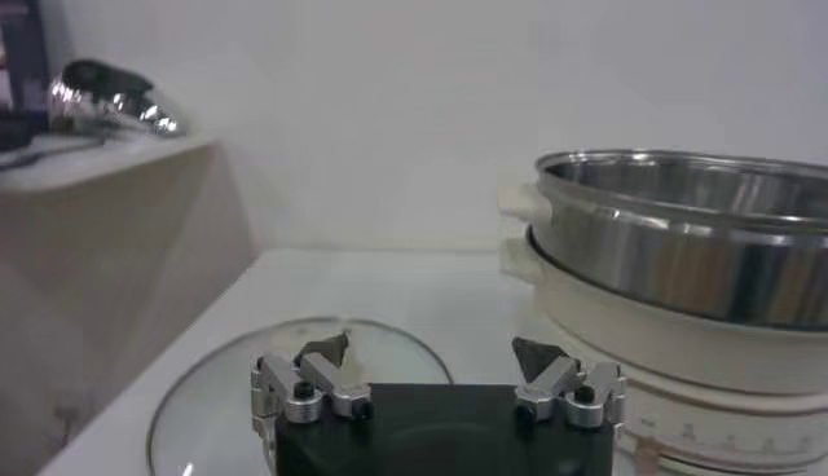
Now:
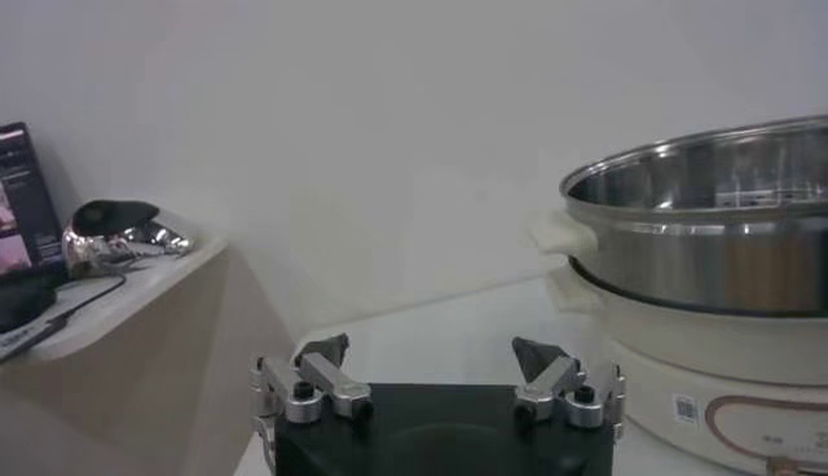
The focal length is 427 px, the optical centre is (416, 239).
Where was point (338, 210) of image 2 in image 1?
[330, 137]
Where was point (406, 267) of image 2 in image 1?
[381, 210]
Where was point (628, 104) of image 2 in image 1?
[633, 111]
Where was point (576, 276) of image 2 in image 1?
[527, 245]
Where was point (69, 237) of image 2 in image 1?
[56, 90]
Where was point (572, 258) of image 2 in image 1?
[529, 228]
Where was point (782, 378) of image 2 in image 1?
[669, 370]
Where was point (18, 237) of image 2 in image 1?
[5, 73]
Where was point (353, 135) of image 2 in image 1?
[363, 66]
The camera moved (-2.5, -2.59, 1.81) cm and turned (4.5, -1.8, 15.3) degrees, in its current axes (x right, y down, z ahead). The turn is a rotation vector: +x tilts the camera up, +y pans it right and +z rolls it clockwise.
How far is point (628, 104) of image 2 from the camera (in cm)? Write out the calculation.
Match in image 1: (633, 111)
Lens distortion: small
With the camera's turn undone = (633, 111) rotated by (-4.5, 1.8, -15.3) degrees = (607, 91)
Parallax in x = 607 - 628 = -21 px
Pixels from centre = 607 - 416 = 191 px
Depth = (focal length · move right - pixels from centre · move ahead) / parallax = (427 · (-2.5) - 191 · 1.81) / (-21) = (-1067.5 - 345.71) / (-21) = -1413.21 / (-21) = 67.3 cm
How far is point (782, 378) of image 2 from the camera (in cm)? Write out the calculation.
Match in image 1: (669, 370)
Lens distortion: small
With the camera's turn undone = (669, 370) rotated by (-4.5, 1.8, -15.3) degrees = (725, 333)
Parallax in x = 725 - 782 = -57 px
Pixels from centre = 725 - 416 = 309 px
Depth = (focal length · move right - pixels from centre · move ahead) / parallax = (427 · (-2.5) - 309 · 1.81) / (-57) = (-1067.5 - 559.29) / (-57) = -1626.79 / (-57) = 28.5 cm
